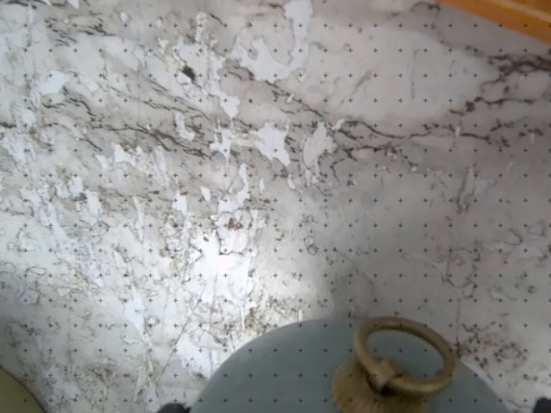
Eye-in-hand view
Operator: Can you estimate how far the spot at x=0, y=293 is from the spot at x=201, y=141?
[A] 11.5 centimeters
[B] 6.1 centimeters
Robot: A
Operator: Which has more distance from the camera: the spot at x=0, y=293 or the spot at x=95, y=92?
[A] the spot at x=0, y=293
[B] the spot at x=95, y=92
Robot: A
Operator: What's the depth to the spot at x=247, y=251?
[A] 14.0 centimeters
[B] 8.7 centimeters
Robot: A
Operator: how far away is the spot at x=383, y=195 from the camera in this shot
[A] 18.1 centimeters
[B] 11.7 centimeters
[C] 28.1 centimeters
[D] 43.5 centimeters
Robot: B
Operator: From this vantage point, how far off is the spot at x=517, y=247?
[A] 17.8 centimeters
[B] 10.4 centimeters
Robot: B
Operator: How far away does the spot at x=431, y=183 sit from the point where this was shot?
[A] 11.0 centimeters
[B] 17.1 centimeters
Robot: A
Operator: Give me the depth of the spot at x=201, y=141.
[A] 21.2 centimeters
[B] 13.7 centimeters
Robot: B
